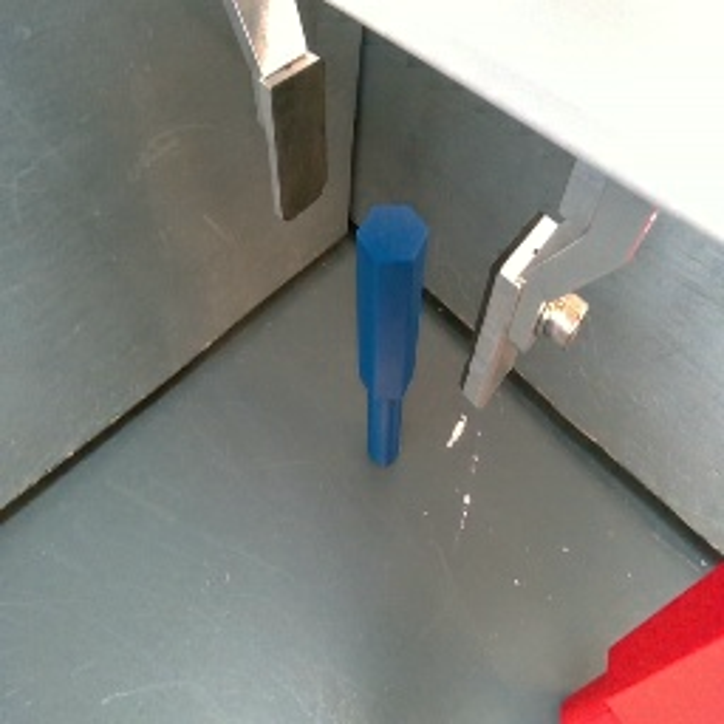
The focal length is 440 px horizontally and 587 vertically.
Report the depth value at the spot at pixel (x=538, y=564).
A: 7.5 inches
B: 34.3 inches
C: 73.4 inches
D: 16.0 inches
A
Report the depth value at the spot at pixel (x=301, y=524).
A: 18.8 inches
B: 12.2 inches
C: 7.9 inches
C
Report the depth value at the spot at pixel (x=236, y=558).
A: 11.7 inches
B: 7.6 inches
B
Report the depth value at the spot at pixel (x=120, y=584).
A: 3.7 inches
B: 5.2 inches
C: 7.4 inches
C
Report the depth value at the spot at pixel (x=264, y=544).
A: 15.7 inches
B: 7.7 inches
B
